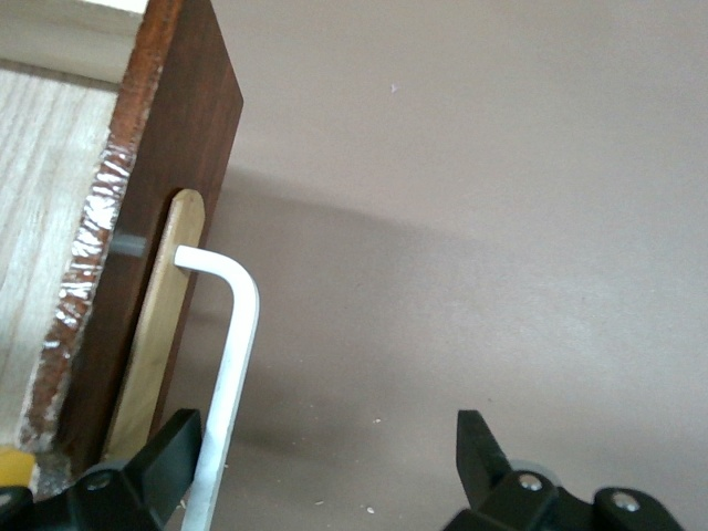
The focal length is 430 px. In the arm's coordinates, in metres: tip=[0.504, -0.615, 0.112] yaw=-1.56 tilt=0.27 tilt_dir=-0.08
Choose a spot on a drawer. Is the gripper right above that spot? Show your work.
Drawer: at (122, 102)
Going straight down, the gripper lands at: (338, 397)
Offset right in the picture ≈ -0.052 m
Offset up in the picture ≈ 0.100 m
Picture right, in the arm's axes = (cos(yaw), sin(yaw)) = (cos(-1.56), sin(-1.56)) = (0.011, -1.000)
Picture up, in the arm's axes = (-sin(yaw), cos(yaw)) = (1.000, 0.011)
Move = offset right × picture right + offset up × picture up = -0.052 × (0.011, -1.000) + 0.100 × (1.000, 0.011) = (0.099, 0.053) m
Goal = tip + move = (0.504, -0.615) + (0.099, 0.053) = (0.603, -0.562) m
Length of the move = √(0.099² + 0.053²) = 0.112 m
Lined up (within 0.02 m)? 0.112 ≥ 0.02, so no
